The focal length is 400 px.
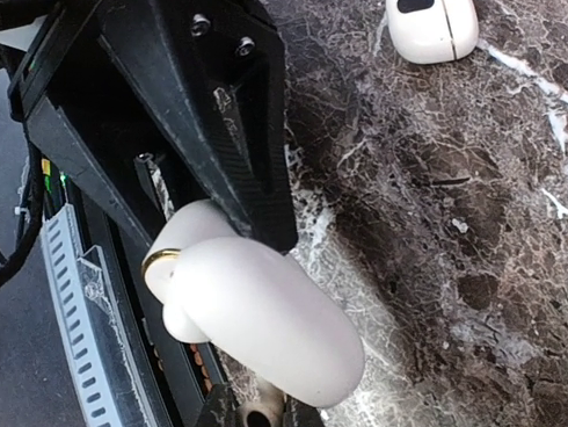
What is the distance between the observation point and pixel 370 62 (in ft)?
0.64

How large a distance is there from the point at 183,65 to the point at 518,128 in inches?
5.86

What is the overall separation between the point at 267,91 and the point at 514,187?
4.53 inches

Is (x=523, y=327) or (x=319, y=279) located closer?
(x=523, y=327)

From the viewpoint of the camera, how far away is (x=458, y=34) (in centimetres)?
15.8

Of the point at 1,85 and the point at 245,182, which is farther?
the point at 1,85

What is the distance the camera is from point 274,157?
0.356 feet

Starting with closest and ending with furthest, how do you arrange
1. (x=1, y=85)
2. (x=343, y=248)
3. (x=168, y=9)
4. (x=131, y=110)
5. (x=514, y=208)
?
(x=168, y=9), (x=131, y=110), (x=514, y=208), (x=343, y=248), (x=1, y=85)

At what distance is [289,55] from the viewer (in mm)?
221

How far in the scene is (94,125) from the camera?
10.7 centimetres

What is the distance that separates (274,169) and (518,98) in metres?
0.13

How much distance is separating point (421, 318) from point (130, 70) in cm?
14.6

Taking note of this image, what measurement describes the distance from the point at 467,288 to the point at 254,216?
0.360 feet

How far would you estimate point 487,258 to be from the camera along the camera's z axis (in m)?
0.15

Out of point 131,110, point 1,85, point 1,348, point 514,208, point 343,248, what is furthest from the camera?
point 1,85

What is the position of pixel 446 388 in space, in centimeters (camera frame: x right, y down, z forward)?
(7.0, 7.4, 14.9)

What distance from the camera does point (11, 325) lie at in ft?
0.96

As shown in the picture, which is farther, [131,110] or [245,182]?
[131,110]

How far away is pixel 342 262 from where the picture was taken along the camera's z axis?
0.598ft

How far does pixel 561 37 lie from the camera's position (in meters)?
0.15

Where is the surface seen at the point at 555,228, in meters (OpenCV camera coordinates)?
(0.116, 0.007, 0.143)

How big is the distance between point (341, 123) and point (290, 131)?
0.03 meters

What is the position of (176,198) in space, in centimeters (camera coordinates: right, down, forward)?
(-3.4, -0.5, 12.3)
